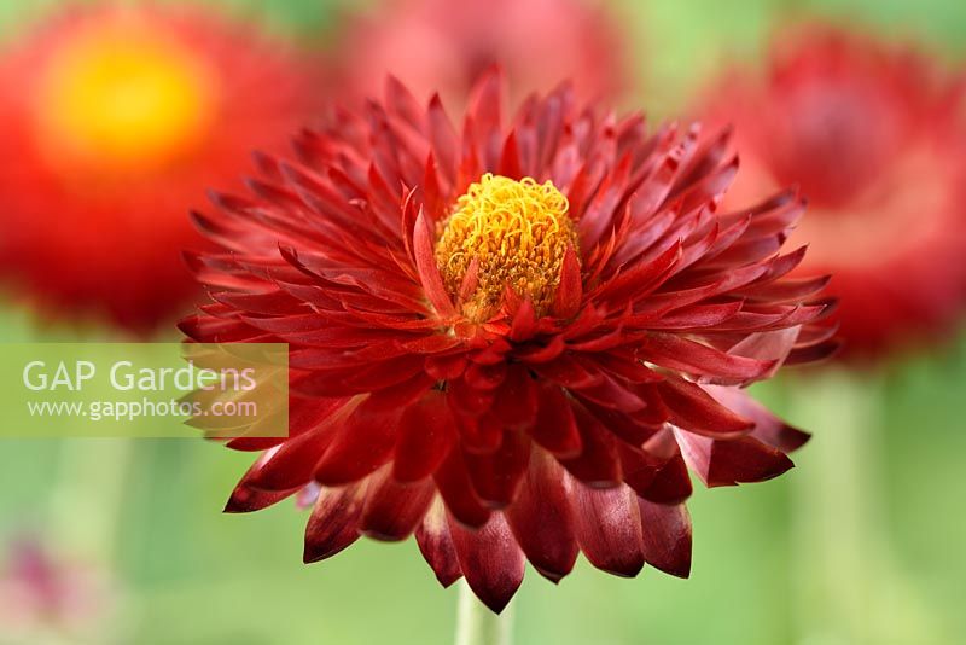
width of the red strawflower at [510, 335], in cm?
That'd be about 5 cm.
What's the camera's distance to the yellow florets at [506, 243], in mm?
Maybe 158 mm.
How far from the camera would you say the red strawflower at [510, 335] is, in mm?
Somewhere near 145 mm.
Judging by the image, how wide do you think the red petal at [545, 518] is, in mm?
That'd be about 5 mm.
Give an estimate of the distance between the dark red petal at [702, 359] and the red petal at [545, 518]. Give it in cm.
Around 2 cm, point to point.
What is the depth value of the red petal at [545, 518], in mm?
About 138 mm.
